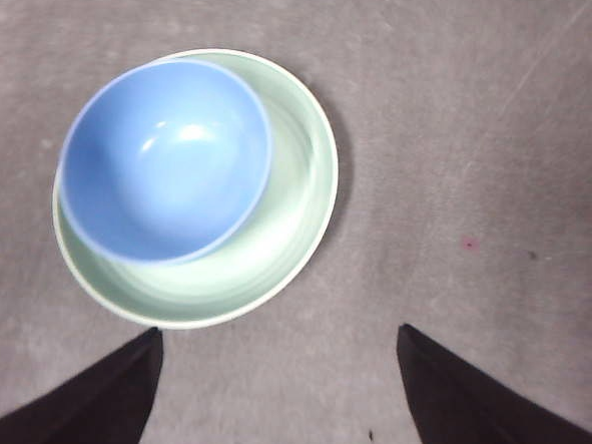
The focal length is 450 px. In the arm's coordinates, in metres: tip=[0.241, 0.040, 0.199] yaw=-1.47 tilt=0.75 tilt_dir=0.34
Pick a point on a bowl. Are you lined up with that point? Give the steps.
Bowl: at (166, 158)
Going straight down, the gripper lands at: (338, 373)
Offset right in the image ≈ -0.124 m
Offset up in the image ≈ 0.156 m
Image right, in the arm's axes = (cos(yaw), sin(yaw)) = (cos(-1.47), sin(-1.47)) = (0.101, -0.995)
Image up, in the arm's axes = (-sin(yaw), cos(yaw)) = (0.995, 0.101)
Move = offset right × image right + offset up × image up = -0.124 × (0.101, -0.995) + 0.156 × (0.995, 0.101) = (0.143, 0.139) m
Goal = tip + move = (0.241, 0.040) + (0.143, 0.139) = (0.384, 0.179) m
Distance to move = √(0.143² + 0.139²) = 0.199 m
Lined up (within 0.02 m)? 0.199 ≥ 0.02, so no
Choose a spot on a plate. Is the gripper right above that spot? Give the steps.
Plate: at (281, 245)
Going straight down, the gripper lands at: (338, 373)
Offset right in the image ≈ -0.035 m
Offset up in the image ≈ 0.084 m
Image right, in the arm's axes = (cos(yaw), sin(yaw)) = (cos(-1.47), sin(-1.47)) = (0.101, -0.995)
Image up, in the arm's axes = (-sin(yaw), cos(yaw)) = (0.995, 0.101)
Move = offset right × image right + offset up × image up = -0.035 × (0.101, -0.995) + 0.084 × (0.995, 0.101) = (0.080, 0.043) m
Goal = tip + move = (0.241, 0.040) + (0.080, 0.043) = (0.321, 0.083) m
Distance to move = √(0.080² + 0.043²) = 0.091 m
Lined up (within 0.02 m)? 0.091 ≥ 0.02, so no
